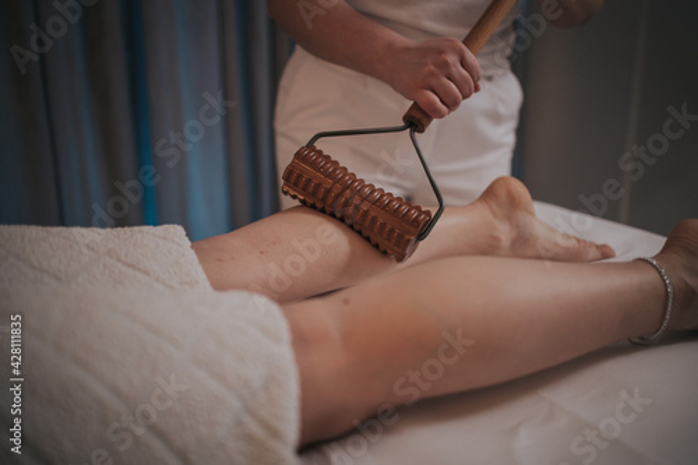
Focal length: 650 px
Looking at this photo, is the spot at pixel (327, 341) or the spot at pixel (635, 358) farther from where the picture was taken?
the spot at pixel (635, 358)

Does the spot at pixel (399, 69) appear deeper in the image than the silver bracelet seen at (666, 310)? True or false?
true

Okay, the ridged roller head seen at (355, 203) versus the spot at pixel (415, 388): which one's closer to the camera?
the spot at pixel (415, 388)

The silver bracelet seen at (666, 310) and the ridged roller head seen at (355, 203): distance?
30.3 centimeters

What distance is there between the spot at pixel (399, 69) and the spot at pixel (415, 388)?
36.9 centimeters

